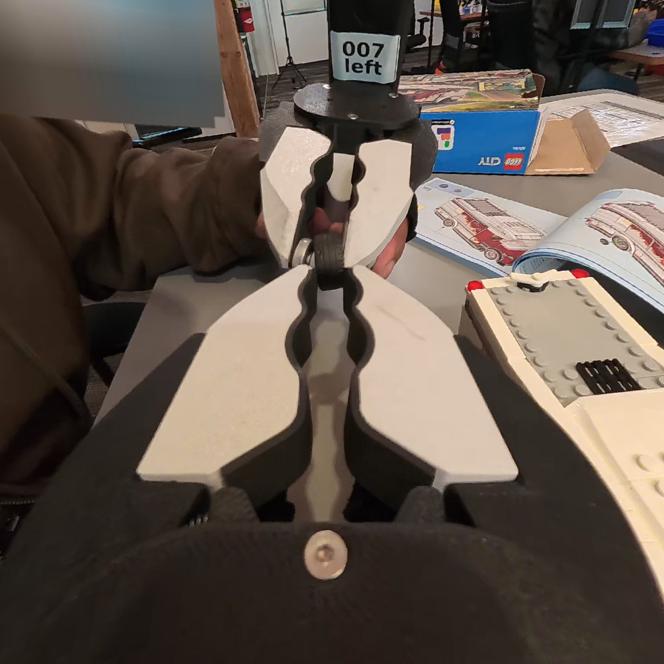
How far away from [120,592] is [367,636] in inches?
1.20

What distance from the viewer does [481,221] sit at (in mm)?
372

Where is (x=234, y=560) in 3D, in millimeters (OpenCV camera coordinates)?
(-13, 29, 53)

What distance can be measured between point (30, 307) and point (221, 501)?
0.885 ft

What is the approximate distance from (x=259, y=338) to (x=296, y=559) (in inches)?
2.03

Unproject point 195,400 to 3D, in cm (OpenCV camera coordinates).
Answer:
(-2.8, 1.3, 7.9)

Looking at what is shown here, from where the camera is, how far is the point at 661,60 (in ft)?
5.211

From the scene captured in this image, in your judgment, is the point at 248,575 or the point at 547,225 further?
the point at 547,225

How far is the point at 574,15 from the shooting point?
151.8 cm

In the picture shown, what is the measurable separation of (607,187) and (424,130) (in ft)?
1.107

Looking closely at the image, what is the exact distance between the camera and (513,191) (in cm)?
42.0

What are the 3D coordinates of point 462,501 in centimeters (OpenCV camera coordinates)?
(2.1, 2.6, 6.3)

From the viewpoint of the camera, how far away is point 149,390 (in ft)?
0.266

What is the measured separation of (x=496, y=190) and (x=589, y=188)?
0.098m

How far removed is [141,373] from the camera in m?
0.284

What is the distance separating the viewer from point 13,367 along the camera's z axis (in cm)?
23.1

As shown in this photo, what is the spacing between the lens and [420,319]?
0.327ft

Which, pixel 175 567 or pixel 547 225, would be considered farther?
pixel 547 225

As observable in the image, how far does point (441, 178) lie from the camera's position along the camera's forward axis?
0.466m

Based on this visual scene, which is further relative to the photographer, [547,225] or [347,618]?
[547,225]
